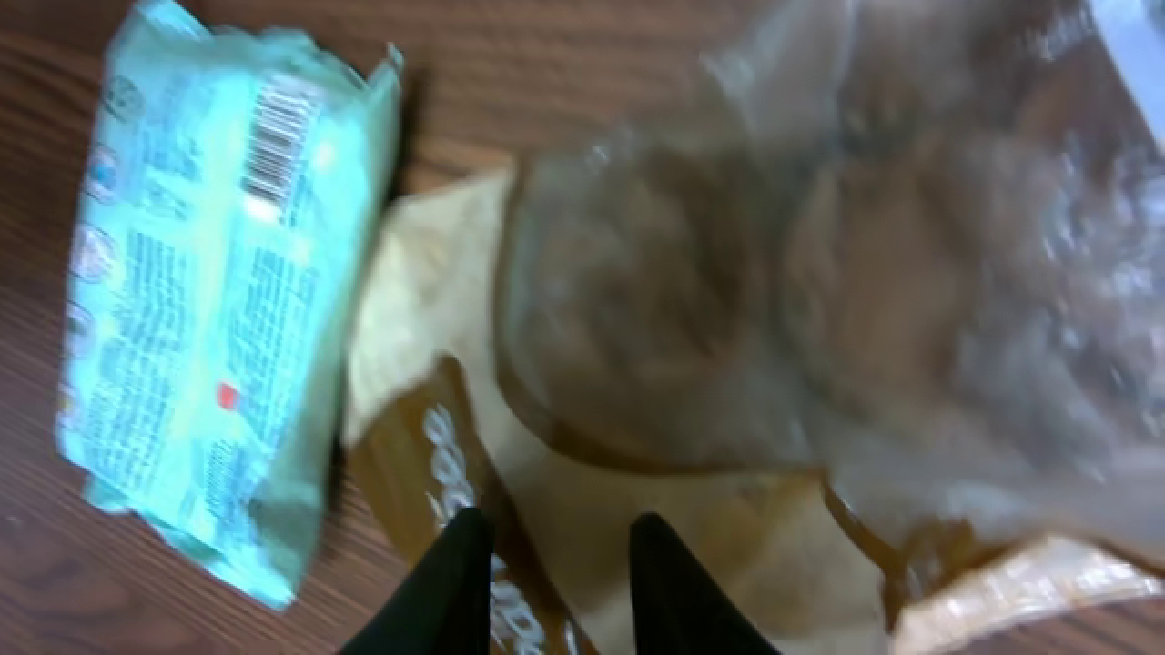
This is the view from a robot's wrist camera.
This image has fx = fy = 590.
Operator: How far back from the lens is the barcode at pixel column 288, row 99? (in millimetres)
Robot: The camera is 119 mm from the barcode at pixel column 288, row 99.
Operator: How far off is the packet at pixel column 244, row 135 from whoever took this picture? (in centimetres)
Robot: Roughly 12.2 cm.
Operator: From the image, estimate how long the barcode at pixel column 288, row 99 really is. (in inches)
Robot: 1.1 in.
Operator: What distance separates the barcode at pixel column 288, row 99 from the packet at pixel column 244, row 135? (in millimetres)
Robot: Roughly 13 mm in a straight line.
